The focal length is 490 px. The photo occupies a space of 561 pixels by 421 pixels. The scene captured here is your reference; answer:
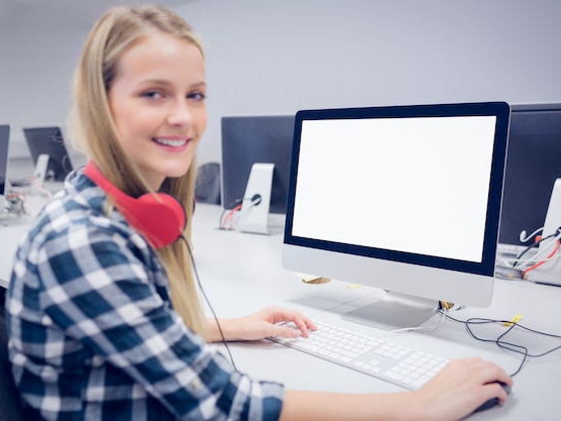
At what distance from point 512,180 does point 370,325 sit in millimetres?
623

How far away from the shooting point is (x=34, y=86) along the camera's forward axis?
4.23 m

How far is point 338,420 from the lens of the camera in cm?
65

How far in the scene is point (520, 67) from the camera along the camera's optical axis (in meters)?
2.57

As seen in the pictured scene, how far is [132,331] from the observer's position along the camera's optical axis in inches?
22.9

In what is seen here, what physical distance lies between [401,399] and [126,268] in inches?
16.0

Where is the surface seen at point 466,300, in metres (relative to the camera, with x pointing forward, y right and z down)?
(0.89, 0.34, 0.17)

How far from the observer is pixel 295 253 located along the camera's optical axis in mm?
1155

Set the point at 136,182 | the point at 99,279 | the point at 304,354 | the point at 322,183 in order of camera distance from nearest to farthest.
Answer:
1. the point at 99,279
2. the point at 136,182
3. the point at 304,354
4. the point at 322,183

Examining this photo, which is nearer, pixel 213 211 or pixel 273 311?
pixel 273 311

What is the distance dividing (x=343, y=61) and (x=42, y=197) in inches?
82.1

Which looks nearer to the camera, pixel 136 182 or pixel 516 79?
pixel 136 182

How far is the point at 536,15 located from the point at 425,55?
0.61m

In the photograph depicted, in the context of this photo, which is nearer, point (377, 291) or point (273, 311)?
point (273, 311)

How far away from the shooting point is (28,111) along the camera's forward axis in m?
4.22

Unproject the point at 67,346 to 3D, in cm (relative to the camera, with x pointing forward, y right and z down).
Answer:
(60, -26, 17)

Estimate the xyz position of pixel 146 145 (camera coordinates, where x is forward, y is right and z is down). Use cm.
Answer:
(73, -20, -10)

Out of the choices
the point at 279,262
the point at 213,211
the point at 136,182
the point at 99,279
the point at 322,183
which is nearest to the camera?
the point at 99,279

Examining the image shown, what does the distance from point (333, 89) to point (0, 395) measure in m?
2.96

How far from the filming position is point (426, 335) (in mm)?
964

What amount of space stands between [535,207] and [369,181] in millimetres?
561

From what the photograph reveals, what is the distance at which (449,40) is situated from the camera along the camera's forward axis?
2.76 meters

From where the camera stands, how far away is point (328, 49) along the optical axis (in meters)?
3.26
